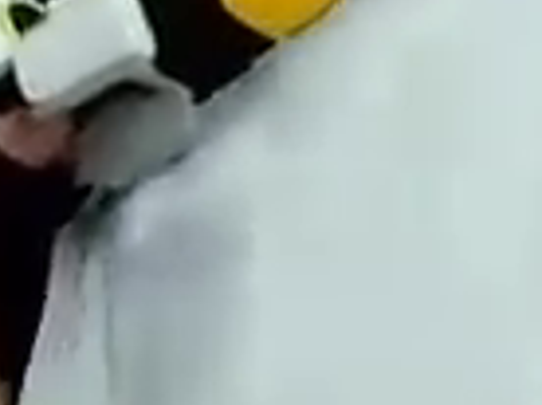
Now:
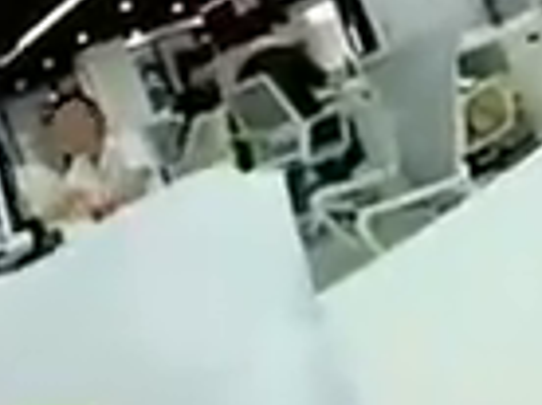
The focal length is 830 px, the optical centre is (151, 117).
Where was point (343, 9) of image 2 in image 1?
out of view
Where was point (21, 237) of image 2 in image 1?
out of view
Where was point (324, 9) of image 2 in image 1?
out of view
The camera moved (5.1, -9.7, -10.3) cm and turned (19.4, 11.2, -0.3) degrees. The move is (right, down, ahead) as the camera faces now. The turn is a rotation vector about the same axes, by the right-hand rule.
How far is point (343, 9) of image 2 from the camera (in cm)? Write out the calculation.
Match in image 1: out of view, so can't triangulate
Depth by eye ≈ 517.1 cm
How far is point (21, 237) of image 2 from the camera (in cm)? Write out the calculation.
Match in image 1: out of view, so can't triangulate
Depth by eye ≈ 74.8 cm
